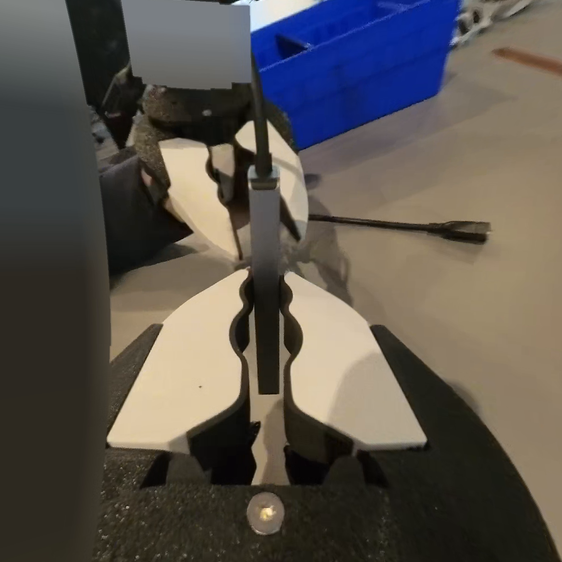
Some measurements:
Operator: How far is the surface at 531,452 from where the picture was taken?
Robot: Approximately 0.155 m
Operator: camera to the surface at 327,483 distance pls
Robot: Approximately 0.054 m
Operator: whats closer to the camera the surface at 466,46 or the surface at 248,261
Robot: The surface at 248,261
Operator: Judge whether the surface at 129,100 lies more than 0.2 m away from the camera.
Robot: Yep
